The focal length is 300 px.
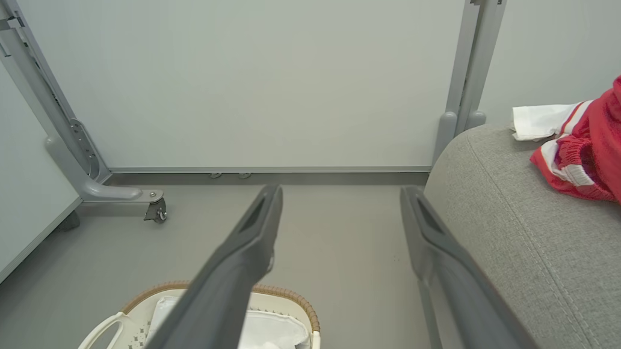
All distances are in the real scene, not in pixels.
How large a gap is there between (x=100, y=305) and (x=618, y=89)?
34.51 inches

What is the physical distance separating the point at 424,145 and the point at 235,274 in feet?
2.42

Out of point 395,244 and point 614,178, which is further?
point 395,244

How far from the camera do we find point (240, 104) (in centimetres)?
73.2

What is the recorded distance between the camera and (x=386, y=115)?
70.4 centimetres

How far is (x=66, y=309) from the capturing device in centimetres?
62.5

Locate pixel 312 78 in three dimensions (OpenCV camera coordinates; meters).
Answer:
(0.006, -0.219, 0.674)

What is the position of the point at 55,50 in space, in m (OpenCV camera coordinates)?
(-0.596, -0.292, 0.699)

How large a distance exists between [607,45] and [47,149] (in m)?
1.25

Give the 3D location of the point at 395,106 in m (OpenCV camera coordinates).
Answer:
(0.203, -0.163, 0.688)

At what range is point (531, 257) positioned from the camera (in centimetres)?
25.2

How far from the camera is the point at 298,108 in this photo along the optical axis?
2.365 feet

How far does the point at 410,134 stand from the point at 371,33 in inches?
10.33

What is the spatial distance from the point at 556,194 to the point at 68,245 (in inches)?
39.68

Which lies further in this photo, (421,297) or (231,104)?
(231,104)

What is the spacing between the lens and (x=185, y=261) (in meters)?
0.69

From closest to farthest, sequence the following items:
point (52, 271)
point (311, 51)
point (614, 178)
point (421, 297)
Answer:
point (614, 178) < point (421, 297) < point (311, 51) < point (52, 271)

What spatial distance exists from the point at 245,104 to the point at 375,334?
1.869 feet

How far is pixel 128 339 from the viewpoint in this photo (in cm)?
44.1

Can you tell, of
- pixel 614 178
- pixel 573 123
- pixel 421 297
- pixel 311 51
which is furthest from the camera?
pixel 311 51

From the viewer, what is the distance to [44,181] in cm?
69.3

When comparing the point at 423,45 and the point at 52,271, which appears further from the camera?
the point at 52,271

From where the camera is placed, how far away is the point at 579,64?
1.901 feet
